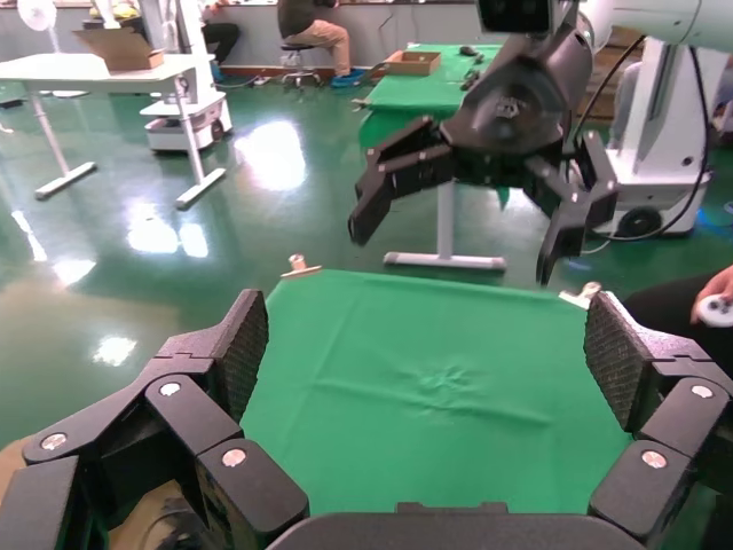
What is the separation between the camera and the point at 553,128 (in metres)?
0.289

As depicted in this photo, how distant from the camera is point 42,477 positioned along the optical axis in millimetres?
85

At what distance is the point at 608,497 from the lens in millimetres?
75

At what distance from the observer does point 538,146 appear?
0.941 ft

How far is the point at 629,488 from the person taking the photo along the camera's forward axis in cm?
7.7

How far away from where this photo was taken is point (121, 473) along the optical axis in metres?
0.101

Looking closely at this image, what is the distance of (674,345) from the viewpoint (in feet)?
0.394

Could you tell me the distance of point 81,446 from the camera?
0.307 feet

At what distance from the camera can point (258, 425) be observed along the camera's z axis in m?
0.603
